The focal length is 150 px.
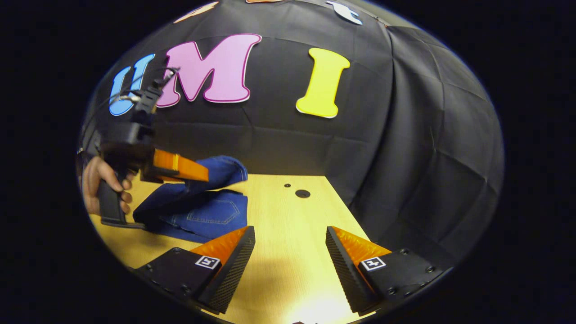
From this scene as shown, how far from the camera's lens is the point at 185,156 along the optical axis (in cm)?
49.0

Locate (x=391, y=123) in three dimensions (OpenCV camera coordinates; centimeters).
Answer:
(46.0, -21.7, 50.3)

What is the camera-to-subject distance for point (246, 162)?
548 mm

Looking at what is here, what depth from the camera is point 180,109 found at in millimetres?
358

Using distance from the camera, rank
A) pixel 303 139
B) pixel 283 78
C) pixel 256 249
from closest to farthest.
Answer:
pixel 256 249 < pixel 283 78 < pixel 303 139

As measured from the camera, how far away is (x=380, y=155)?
57.3 cm

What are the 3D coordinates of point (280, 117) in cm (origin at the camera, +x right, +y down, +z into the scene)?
(-2.9, -17.8, 44.8)

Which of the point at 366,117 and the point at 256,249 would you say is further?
the point at 366,117

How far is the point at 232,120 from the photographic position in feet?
1.404

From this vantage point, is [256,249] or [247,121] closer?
[256,249]

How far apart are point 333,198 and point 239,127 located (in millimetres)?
429

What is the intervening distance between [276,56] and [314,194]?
1.804 feet

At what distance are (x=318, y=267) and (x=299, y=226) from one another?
14.6cm

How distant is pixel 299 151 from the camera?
0.543m

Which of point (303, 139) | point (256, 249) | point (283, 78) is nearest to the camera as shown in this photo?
point (256, 249)

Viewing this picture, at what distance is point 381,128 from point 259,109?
1.712 feet

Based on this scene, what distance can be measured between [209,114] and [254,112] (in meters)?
0.157

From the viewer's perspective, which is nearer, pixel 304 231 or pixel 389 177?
pixel 304 231

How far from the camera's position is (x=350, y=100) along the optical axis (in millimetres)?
451

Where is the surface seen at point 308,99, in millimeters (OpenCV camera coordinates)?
(63, -247, 425)

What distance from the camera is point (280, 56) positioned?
1.067 feet

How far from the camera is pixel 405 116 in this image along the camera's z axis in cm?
44.0

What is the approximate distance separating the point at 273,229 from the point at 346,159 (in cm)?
44.6
